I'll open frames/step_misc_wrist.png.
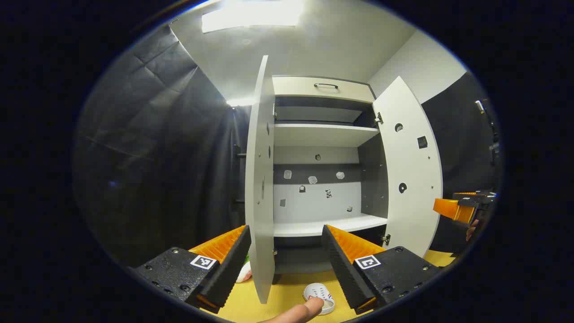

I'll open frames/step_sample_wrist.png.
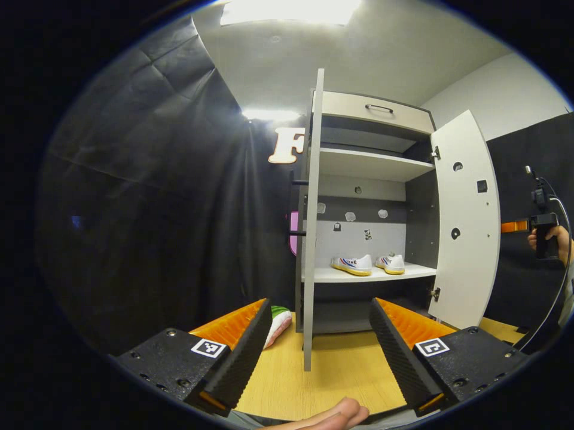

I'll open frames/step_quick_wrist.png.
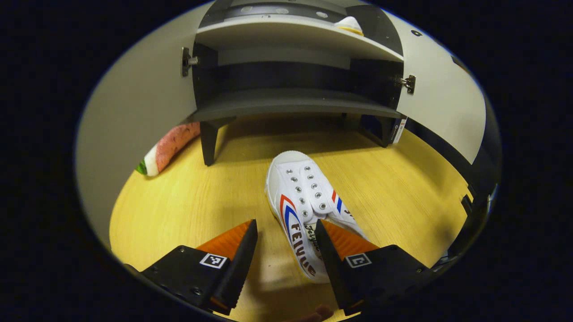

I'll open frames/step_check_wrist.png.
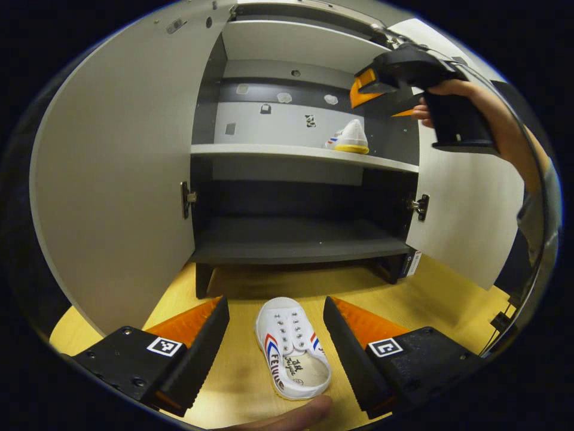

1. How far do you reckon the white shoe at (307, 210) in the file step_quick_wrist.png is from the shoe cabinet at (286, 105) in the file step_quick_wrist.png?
The vector from the white shoe at (307, 210) in the file step_quick_wrist.png to the shoe cabinet at (286, 105) in the file step_quick_wrist.png has a length of 16.4 cm.
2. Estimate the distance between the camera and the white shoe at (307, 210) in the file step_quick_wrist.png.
From the lens, the white shoe at (307, 210) in the file step_quick_wrist.png is about 15.2 cm away.
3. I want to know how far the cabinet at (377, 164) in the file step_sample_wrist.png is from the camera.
The distance from the camera to the cabinet at (377, 164) in the file step_sample_wrist.png is 62.2 cm.
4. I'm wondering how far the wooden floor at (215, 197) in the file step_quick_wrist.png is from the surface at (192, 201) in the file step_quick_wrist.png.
The segment joining the surface at (192, 201) in the file step_quick_wrist.png and the wooden floor at (215, 197) in the file step_quick_wrist.png has a length of 4.2 cm.
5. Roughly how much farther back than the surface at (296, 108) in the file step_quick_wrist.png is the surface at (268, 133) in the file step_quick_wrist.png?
With the surface at (296, 108) in the file step_quick_wrist.png set to zero depth, the surface at (268, 133) in the file step_quick_wrist.png sits at 16.0 cm.
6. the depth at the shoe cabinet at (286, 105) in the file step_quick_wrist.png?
The estimated depth of the shoe cabinet at (286, 105) in the file step_quick_wrist.png from the camera is 19.4 cm.
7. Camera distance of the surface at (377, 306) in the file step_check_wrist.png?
The distance from the camera to the surface at (377, 306) in the file step_check_wrist.png comes out to 30.5 cm.
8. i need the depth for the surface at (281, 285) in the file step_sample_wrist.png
The surface at (281, 285) in the file step_sample_wrist.png is at a depth of 105.7 cm.
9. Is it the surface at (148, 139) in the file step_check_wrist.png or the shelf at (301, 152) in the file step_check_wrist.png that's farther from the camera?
Of the surface at (148, 139) in the file step_check_wrist.png and the shelf at (301, 152) in the file step_check_wrist.png, the one sitting further away is the shelf at (301, 152) in the file step_check_wrist.png.
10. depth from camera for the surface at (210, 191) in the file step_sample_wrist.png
The range from the camera to the surface at (210, 191) in the file step_sample_wrist.png is 84.4 cm.
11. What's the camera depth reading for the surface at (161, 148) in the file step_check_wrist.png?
The distance from the camera to the surface at (161, 148) in the file step_check_wrist.png is 16.4 cm.
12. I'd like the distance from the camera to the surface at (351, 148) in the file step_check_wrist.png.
The surface at (351, 148) in the file step_check_wrist.png has a depth from the camera of 29.6 cm.
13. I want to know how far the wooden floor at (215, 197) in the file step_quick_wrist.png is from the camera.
The camera is separated from the wooden floor at (215, 197) in the file step_quick_wrist.png by 19.9 cm.
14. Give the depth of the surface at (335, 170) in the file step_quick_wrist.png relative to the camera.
The range from the camera to the surface at (335, 170) in the file step_quick_wrist.png is 25.3 cm.
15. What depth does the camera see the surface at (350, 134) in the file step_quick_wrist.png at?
Seen from the camera, the surface at (350, 134) in the file step_quick_wrist.png lies at a depth of 37.4 cm.
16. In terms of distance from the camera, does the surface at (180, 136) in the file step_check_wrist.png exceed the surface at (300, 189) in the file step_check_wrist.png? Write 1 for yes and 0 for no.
0
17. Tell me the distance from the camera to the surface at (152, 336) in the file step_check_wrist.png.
The surface at (152, 336) in the file step_check_wrist.png lies at roughly 5.9 cm from the camera.
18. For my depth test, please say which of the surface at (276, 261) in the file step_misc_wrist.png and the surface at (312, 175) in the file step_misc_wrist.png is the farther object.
Between the surface at (276, 261) in the file step_misc_wrist.png and the surface at (312, 175) in the file step_misc_wrist.png, the object deeper in the scene is the surface at (312, 175) in the file step_misc_wrist.png.
